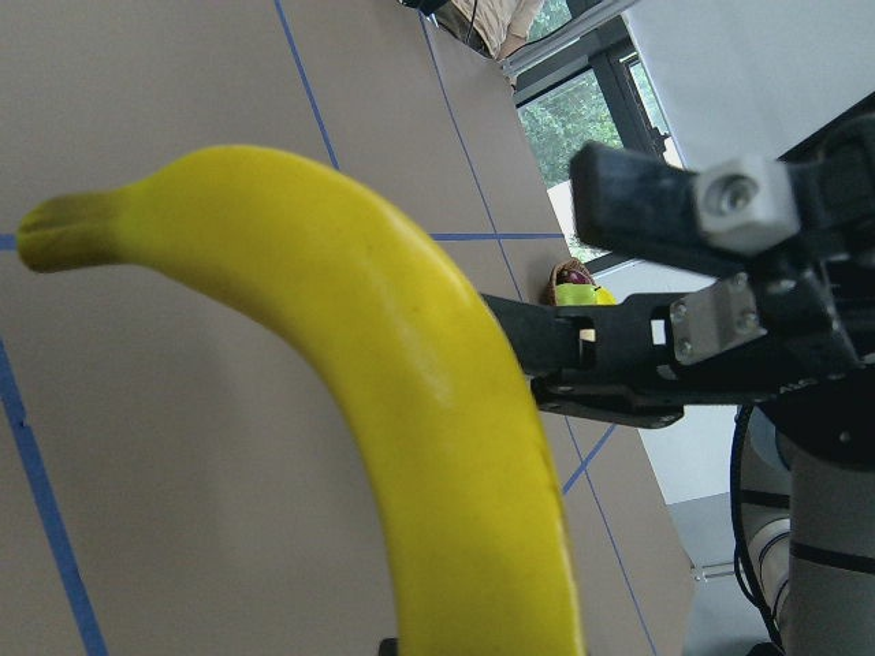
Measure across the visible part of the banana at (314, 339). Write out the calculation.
Physical size ~ 12.3 cm
Edge pixels: (155, 175), (577, 611)
Size in the image = sqrt((577 - 155)**2 + (611 - 175)**2) = 607 px
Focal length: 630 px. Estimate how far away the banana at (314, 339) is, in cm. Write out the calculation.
Distance from the camera = focal length * physical size / size in the image = 630 * 12.3 / 607 = 12.8 cm
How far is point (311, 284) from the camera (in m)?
0.123
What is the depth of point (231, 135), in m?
0.558
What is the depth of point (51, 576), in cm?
32.6
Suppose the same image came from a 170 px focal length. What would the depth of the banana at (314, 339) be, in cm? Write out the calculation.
Distance from the camera = focal length * physical size / size in the image = 170 * 12.3 / 607 = 3.4 cm
